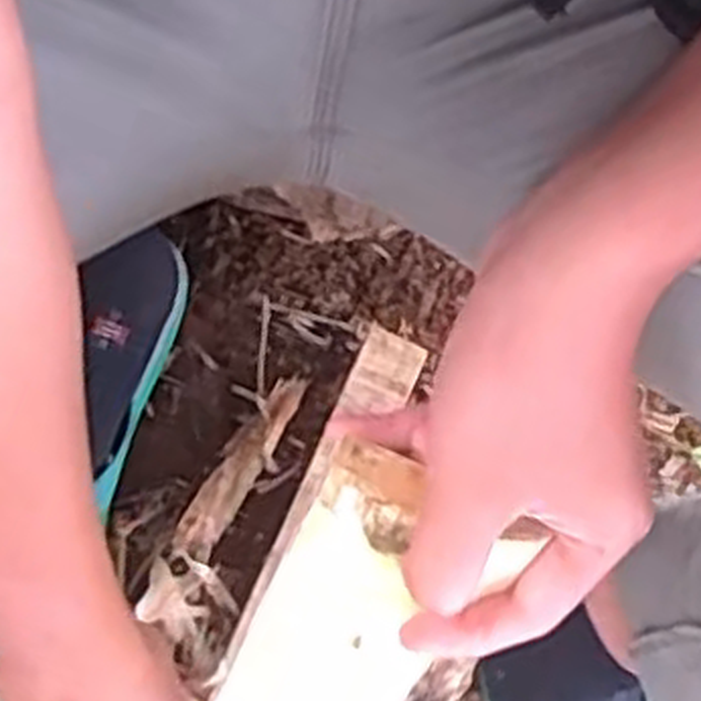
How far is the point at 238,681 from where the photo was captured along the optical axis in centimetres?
45.6

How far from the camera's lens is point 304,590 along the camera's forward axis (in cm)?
39.1

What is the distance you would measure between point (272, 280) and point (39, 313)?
33.3cm

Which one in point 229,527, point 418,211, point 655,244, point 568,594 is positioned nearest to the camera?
point 655,244

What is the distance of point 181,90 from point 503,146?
0.351 feet

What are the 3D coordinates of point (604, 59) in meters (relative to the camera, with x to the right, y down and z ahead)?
(0.078, -0.089, 0.363)

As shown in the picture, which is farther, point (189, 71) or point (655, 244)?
point (189, 71)

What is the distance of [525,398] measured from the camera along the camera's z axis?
31.8 centimetres

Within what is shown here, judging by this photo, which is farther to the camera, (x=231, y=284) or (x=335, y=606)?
(x=231, y=284)

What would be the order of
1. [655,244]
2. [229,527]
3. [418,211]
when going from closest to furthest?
[655,244]
[418,211]
[229,527]

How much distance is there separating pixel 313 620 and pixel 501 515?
0.341 ft

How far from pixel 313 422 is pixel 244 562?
0.086 metres

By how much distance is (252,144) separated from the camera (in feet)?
1.307

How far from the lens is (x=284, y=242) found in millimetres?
659

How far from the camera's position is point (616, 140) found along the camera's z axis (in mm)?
322

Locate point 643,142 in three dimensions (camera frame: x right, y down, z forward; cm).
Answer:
(7.8, -5.5, 31.5)

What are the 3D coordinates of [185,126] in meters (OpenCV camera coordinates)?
(-0.056, -0.075, 0.389)

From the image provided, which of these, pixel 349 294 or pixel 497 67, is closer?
pixel 497 67

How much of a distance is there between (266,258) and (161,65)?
0.291m

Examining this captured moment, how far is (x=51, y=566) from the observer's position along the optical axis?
0.372m

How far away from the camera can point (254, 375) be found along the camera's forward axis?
64.5 centimetres

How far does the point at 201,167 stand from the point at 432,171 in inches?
3.21

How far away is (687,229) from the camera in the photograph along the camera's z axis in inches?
12.22
